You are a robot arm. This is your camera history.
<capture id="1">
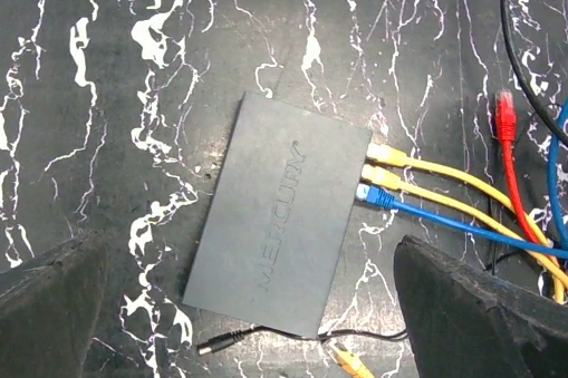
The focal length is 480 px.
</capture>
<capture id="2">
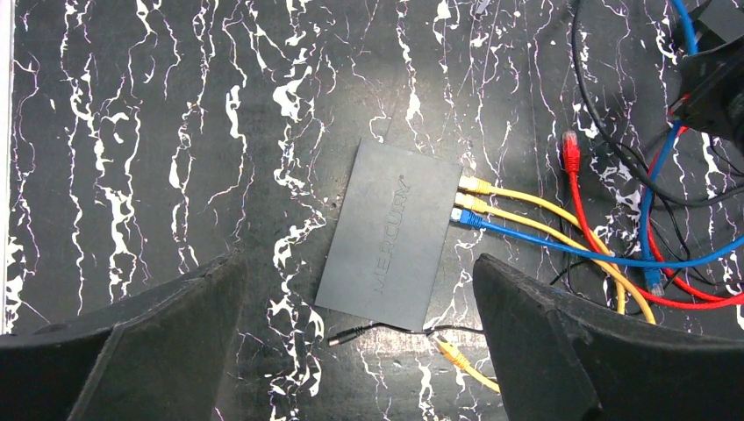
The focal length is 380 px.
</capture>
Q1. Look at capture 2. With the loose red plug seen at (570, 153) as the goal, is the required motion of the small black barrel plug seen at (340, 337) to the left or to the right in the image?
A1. right

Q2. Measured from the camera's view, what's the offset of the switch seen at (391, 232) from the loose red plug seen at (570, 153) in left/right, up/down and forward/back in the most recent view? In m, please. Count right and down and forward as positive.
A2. -0.182, 0.077, -0.033

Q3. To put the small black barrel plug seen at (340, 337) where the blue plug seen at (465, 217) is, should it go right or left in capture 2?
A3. right

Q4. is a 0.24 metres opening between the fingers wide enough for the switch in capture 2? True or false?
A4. true

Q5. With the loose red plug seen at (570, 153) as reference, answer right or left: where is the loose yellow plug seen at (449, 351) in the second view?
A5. left

